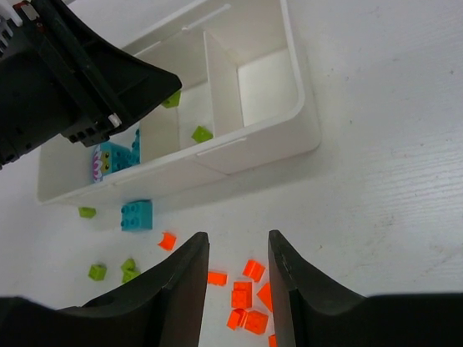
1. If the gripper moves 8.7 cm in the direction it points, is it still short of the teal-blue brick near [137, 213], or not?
yes
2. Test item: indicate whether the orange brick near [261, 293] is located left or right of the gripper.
right
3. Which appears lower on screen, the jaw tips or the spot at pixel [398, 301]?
the spot at pixel [398, 301]
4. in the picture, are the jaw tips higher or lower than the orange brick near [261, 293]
higher
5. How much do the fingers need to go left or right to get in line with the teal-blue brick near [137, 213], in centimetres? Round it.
left: 12 cm
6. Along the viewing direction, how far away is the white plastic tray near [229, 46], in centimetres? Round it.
34 cm
